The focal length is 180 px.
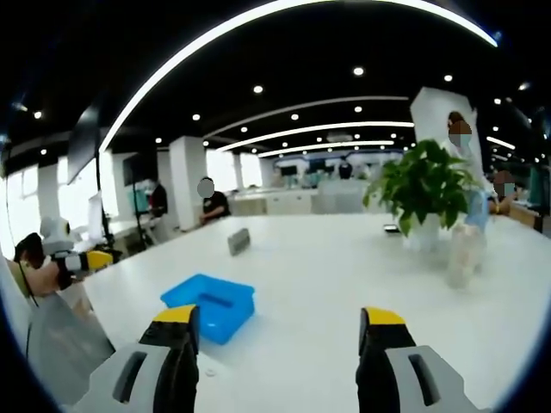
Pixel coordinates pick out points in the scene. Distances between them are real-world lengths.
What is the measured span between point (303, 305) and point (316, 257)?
0.228m

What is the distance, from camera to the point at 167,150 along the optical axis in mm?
4062

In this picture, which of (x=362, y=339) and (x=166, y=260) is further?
(x=166, y=260)

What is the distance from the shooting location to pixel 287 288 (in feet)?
1.327

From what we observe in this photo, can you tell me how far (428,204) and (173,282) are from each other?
2.445ft

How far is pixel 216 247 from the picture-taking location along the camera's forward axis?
737mm

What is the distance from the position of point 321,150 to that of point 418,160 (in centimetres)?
494.1

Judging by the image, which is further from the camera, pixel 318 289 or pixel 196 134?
pixel 196 134

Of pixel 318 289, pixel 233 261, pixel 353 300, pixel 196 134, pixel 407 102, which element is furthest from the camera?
pixel 196 134

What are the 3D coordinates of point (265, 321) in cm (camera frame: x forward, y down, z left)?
(30.0, 18.7, 2.3)

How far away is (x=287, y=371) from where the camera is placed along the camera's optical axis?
7.35 inches

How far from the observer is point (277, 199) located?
2.930m

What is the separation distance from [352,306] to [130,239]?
3024mm

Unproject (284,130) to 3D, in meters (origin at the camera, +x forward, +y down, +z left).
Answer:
(4.593, -2.461, -0.172)

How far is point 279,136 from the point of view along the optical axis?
483.3 cm

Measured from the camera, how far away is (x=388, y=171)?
493 millimetres

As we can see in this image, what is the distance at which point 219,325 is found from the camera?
0.231 meters
